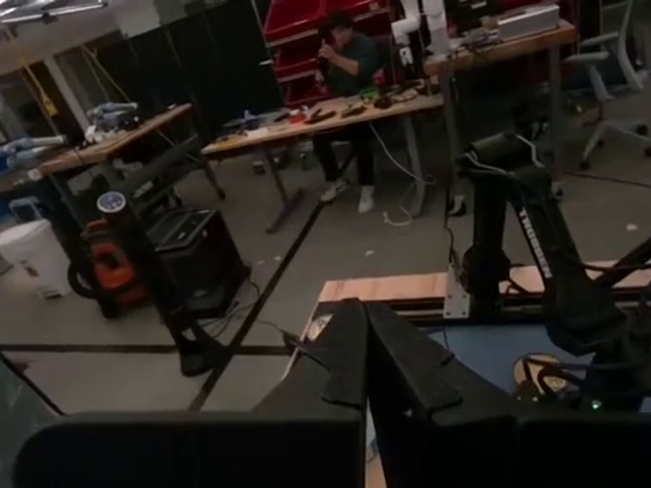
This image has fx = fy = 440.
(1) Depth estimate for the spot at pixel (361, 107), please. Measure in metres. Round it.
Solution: 2.9m
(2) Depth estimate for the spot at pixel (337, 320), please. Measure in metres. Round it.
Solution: 0.1m
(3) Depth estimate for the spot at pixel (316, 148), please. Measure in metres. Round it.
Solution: 3.5m
